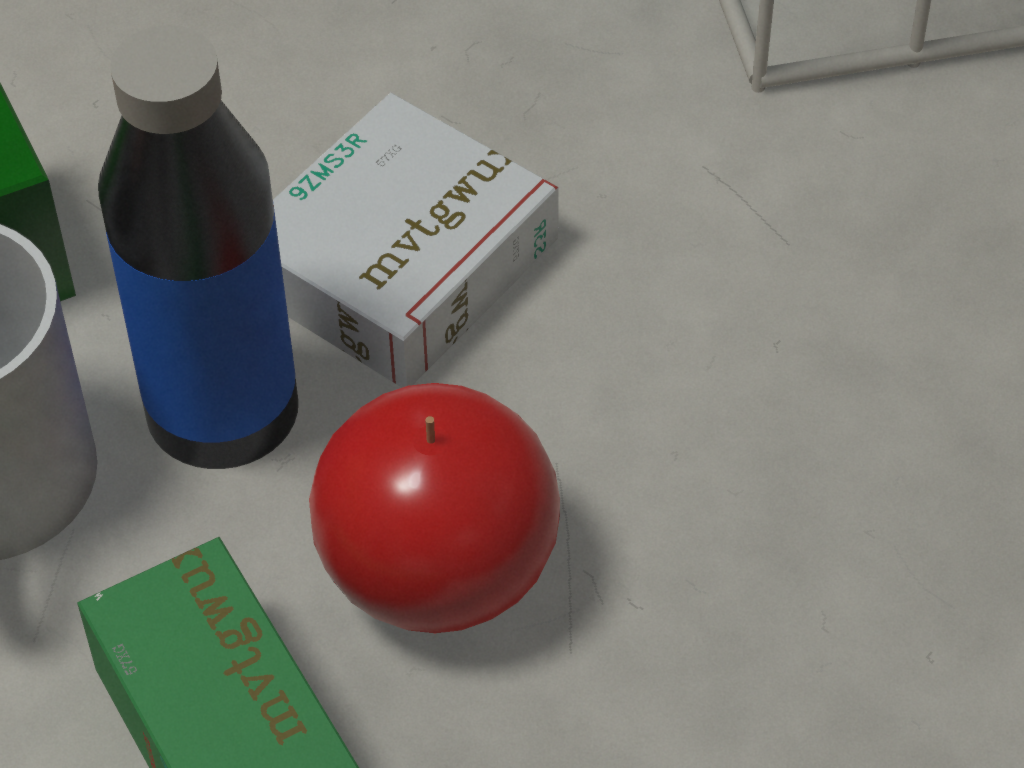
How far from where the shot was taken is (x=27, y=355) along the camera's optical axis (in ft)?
2.387

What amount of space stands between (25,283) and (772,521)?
248 millimetres

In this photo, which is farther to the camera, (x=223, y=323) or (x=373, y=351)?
(x=373, y=351)

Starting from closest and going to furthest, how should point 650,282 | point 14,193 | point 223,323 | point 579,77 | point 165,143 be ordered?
point 165,143 → point 223,323 → point 14,193 → point 650,282 → point 579,77

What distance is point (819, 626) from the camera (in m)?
0.770

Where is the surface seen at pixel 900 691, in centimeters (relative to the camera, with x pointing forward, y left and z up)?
(75.5, -11.9, -9.4)

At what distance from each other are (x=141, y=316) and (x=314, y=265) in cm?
8.6

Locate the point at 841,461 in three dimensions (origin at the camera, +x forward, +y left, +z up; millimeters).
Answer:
(808, -108, -25)

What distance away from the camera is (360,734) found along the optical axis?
0.748m

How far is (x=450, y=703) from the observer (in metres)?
0.754

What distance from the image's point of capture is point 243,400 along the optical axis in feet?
2.568

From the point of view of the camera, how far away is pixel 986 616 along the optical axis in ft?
2.531

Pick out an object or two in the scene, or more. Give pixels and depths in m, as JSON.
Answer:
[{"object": "bottle", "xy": [196, 256], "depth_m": 0.723}]

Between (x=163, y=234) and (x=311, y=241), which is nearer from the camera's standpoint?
(x=163, y=234)

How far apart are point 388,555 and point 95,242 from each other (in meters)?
0.208

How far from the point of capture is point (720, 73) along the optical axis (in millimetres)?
915

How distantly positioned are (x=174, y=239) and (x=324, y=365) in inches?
4.98

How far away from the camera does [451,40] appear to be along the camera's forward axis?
36.46 inches
